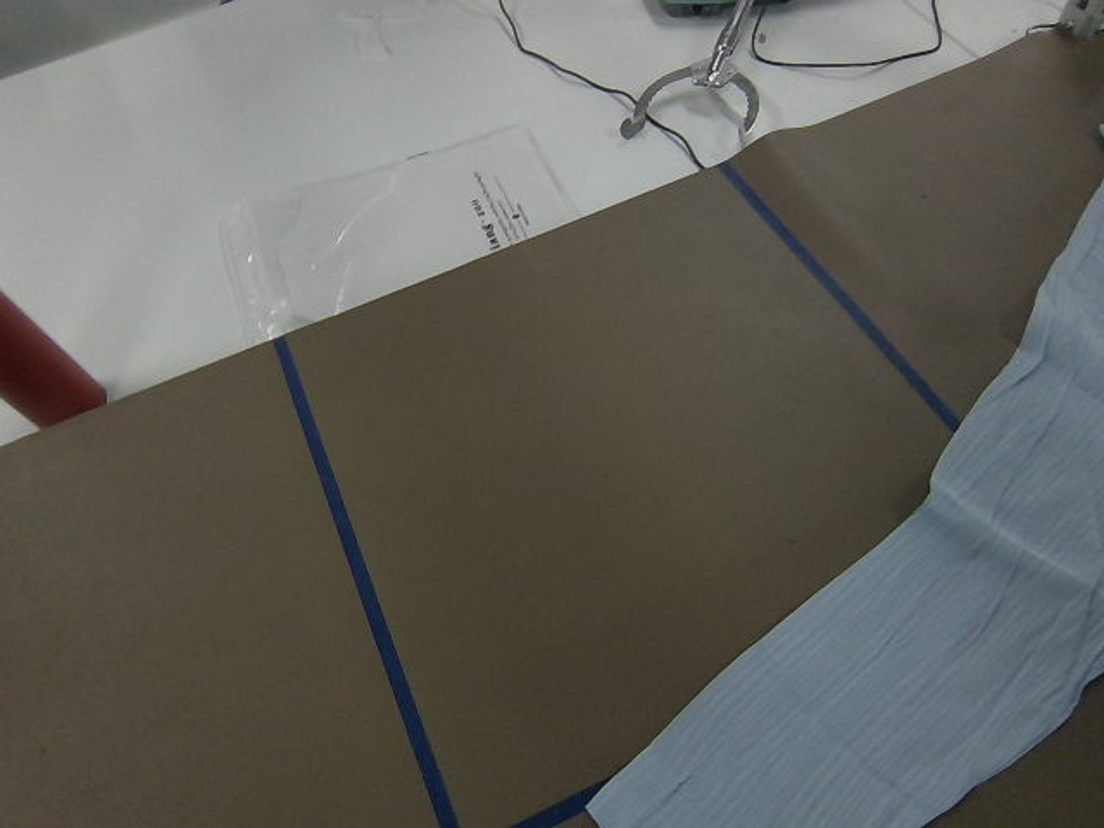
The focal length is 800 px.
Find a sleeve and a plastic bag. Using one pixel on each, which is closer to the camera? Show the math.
Sleeve: pixel (932, 673), depth ≈ 46.2 cm
Plastic bag: pixel (380, 207), depth ≈ 80.0 cm
Compare the depths: 46.2 < 80.0
Closer to the camera: sleeve
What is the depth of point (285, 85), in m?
0.900
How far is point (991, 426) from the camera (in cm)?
53.7
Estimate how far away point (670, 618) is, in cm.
49.0
